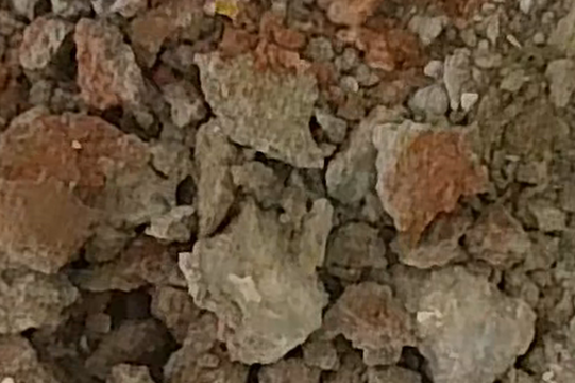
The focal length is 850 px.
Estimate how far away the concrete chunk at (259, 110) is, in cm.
53.7
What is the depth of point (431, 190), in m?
0.520
